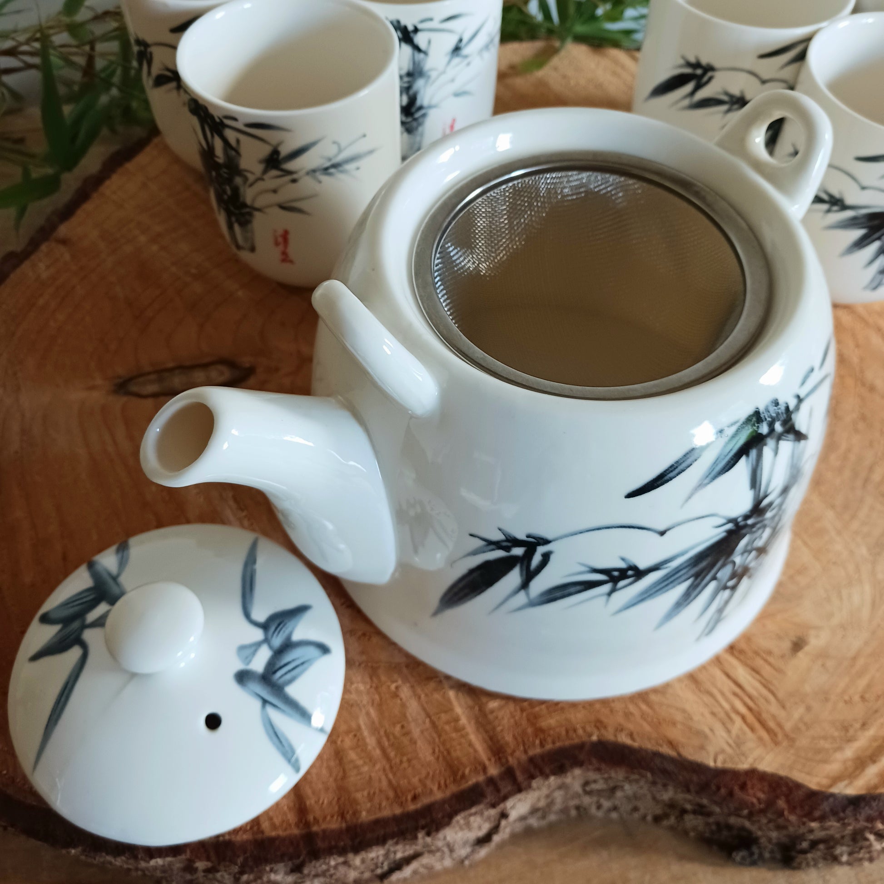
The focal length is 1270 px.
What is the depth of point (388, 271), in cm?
29.2
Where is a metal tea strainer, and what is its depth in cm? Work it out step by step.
Position in the image: (590, 276)
Edges: (413, 260), (768, 294)
Apparent span = √((768 - 413)² + (294 - 260)²) = 357 px
Real span ≈ 8.7 cm
Distance = focal length · real span / apparent span = 1270 · 8.7 / 357 = 30.9 cm
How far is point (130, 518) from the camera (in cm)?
37.0
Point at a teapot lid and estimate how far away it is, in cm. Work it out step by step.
Position in the image: (176, 684)
Edges: (32, 782), (319, 586)
Apparent span = √((319 - 32)² + (782 - 586)²) = 348 px
Real span ≈ 8.3 cm
Distance = focal length · real span / apparent span = 1270 · 8.3 / 348 = 30.3 cm
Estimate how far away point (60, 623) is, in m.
0.316
